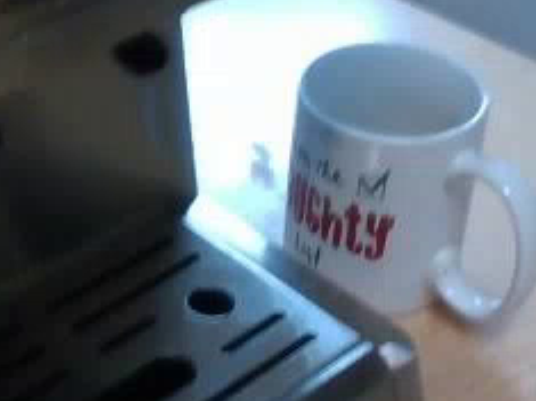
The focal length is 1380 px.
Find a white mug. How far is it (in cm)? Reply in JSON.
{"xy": [388, 158], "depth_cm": 55.6}
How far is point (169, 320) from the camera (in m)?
0.520
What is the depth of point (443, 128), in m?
0.609
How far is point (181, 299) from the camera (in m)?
0.530
